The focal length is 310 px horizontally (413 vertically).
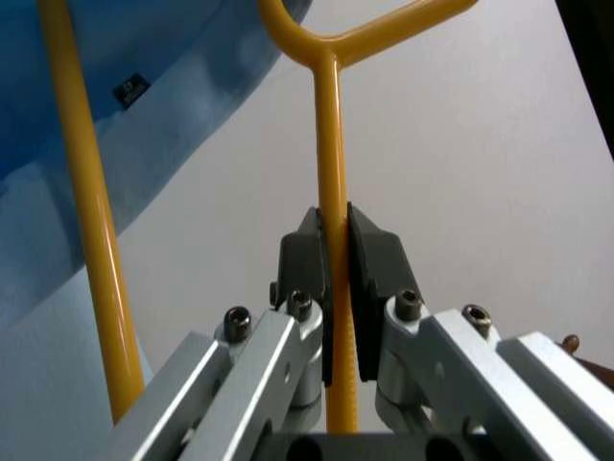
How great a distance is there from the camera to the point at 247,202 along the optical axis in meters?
0.590

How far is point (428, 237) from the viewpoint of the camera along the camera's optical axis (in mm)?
698

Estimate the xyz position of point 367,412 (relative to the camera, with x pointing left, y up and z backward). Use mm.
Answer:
(-126, -266, -615)

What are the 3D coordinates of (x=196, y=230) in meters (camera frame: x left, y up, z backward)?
(0.191, 0.003, -0.550)

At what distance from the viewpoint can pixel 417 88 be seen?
0.712 meters

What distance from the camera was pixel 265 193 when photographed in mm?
606

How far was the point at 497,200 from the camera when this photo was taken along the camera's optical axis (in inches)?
29.55

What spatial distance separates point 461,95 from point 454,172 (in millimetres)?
144

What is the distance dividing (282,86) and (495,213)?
551mm

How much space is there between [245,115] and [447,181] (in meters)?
0.468

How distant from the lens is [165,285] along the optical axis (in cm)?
52.1

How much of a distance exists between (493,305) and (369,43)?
0.743m

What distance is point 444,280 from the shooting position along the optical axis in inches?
27.65

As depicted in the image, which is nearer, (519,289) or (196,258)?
(196,258)

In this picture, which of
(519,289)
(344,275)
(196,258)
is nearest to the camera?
(344,275)

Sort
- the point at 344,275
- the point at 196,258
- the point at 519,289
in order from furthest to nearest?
the point at 519,289 > the point at 196,258 > the point at 344,275

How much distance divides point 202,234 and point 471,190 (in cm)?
60.8

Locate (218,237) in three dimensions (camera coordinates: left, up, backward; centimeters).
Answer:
(15.5, -0.6, -56.2)

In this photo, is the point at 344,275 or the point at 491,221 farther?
the point at 491,221

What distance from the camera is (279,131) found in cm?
63.3

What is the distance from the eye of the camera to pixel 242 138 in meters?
0.602

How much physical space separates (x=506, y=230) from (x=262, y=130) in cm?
60.7
